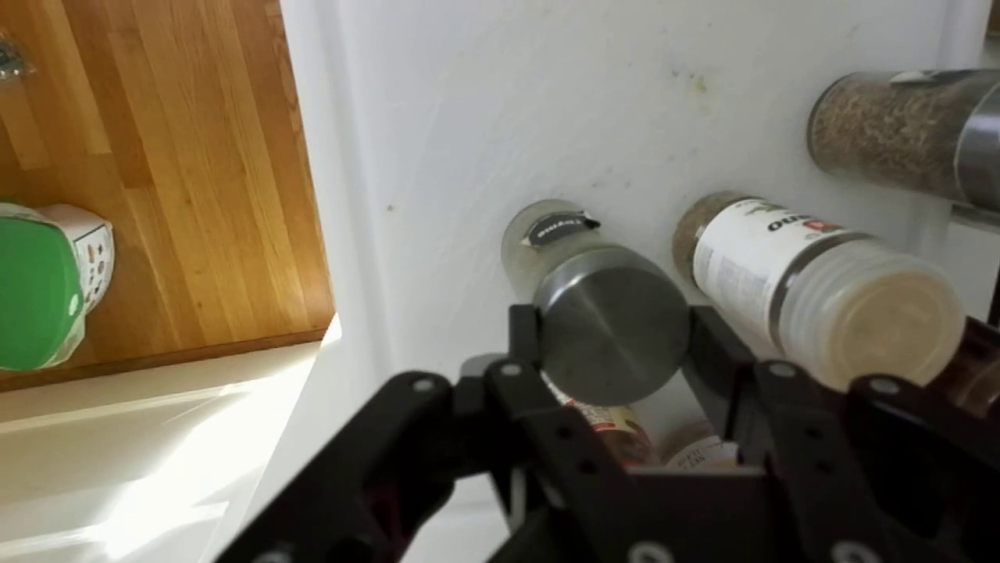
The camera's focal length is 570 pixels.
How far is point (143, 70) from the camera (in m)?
1.062
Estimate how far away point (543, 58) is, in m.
0.222
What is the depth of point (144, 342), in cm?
124.0
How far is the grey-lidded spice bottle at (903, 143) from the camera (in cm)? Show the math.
Physical span ≈ 4.1 cm
Edge pixels: (903, 72), (903, 188)
Span in pixels = 188 − 72 = 116 px
Distance = focal length × physical span ÷ span in pixels = 570 × 4.1 ÷ 116 = 20.1 cm
